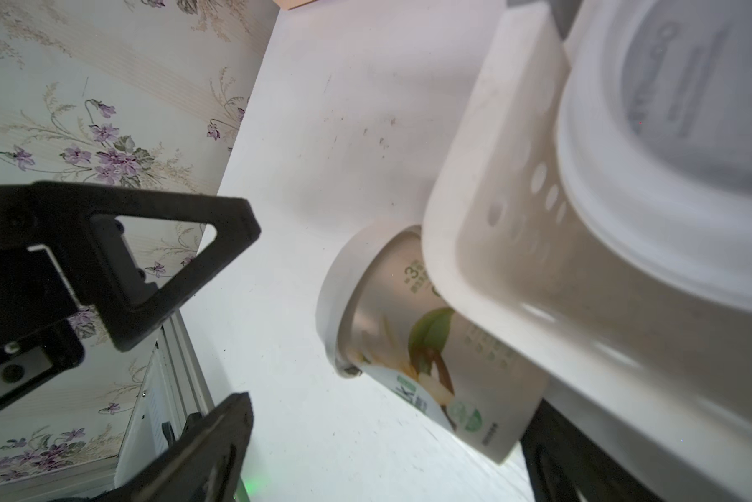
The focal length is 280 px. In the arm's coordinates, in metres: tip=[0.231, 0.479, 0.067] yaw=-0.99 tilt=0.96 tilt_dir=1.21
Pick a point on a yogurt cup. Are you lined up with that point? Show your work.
Yogurt cup: pixel (391, 330)
Spot straight below the gripper: (457, 385)
Error right in the picture ≈ 0.009 m (as if seen from straight overhead; perspective puts the point's pixel left of the landing spot)
Error up in the picture ≈ 0.024 m
Picture right, in the arm's axes = (cos(yaw), sin(yaw)) = (cos(-0.99), sin(-0.99)) = (0.549, -0.836)
Picture up, in the arm's axes = (-sin(yaw), cos(yaw)) = (0.836, 0.549)
Move = error right × picture right + error up × picture up = 0.009 × (0.549, -0.836) + 0.024 × (0.836, 0.549) = (0.025, 0.006) m
Goal = tip + move = (0.231, 0.479) + (0.025, 0.006) = (0.256, 0.485) m
Distance to move = √(0.025² + 0.006²) = 0.026 m
Lined up (within 0.02 m)? 0.026 ≥ 0.02, so no
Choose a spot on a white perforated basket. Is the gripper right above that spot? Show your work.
White perforated basket: pixel (669, 358)
Spot straight below the gripper: (457, 385)
Error right in the picture ≈ 0.078 m
Error up in the picture ≈ 0.016 m
Picture right, in the arm's axes = (cos(yaw), sin(yaw)) = (cos(-0.99), sin(-0.99)) = (0.549, -0.836)
Picture up, in the arm's axes = (-sin(yaw), cos(yaw)) = (0.836, 0.549)
Move = error right × picture right + error up × picture up = 0.078 × (0.549, -0.836) + 0.016 × (0.836, 0.549) = (0.056, -0.056) m
Goal = tip + move = (0.231, 0.479) + (0.056, -0.056) = (0.287, 0.423) m
Distance to move = √(0.056² + (-0.056)²) = 0.079 m
Lined up (within 0.02 m)? 0.079 ≥ 0.02, so no
